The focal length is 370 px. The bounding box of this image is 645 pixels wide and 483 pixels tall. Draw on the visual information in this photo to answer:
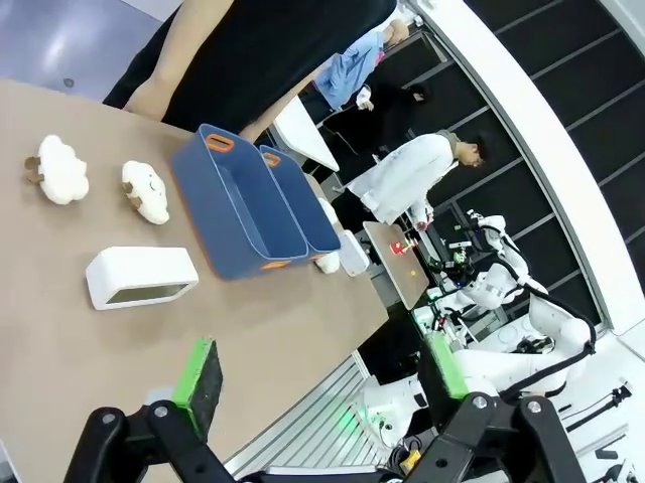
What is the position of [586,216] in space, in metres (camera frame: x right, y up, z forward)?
(2.921, 0.335, 3.303)

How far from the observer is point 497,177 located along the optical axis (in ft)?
12.79

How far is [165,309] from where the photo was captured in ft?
1.49

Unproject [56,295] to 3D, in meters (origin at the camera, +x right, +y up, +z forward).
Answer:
(-0.287, -0.052, 0.320)

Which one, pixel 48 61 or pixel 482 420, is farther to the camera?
pixel 48 61

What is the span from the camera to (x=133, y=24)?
2231 mm

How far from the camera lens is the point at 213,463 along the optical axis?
0.07 metres

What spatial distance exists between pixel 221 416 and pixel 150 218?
0.29m

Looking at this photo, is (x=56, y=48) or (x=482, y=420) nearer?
(x=482, y=420)

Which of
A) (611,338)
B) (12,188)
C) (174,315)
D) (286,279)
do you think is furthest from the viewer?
(611,338)

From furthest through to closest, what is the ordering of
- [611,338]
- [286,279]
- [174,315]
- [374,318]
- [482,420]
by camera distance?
[611,338]
[374,318]
[286,279]
[174,315]
[482,420]

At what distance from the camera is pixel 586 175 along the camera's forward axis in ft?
10.75

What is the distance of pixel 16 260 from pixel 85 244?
104mm

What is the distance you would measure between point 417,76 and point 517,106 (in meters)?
1.31

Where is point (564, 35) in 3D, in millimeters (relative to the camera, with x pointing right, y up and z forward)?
(2889, 2519, 3128)

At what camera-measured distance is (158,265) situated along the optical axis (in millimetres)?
392

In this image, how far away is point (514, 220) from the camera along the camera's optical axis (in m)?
3.86

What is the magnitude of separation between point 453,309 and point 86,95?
2479 mm

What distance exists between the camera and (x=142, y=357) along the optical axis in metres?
0.38

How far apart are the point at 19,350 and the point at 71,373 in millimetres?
61

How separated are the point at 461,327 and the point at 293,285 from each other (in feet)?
6.53

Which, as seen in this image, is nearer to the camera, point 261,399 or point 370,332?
point 261,399

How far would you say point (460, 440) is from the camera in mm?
80
